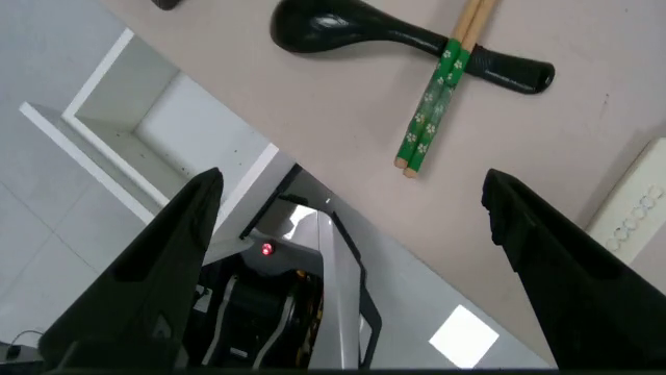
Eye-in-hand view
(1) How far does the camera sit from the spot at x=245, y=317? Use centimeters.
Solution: ~82.5 cm.
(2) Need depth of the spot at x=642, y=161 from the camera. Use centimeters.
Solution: ~20.3 cm.
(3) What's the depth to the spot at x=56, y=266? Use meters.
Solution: ~1.192 m.
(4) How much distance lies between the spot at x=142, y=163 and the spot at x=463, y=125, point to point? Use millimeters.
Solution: ~564 mm.
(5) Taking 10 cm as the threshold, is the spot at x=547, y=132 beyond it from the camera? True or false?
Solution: True.
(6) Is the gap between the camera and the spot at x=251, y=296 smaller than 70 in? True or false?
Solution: True.
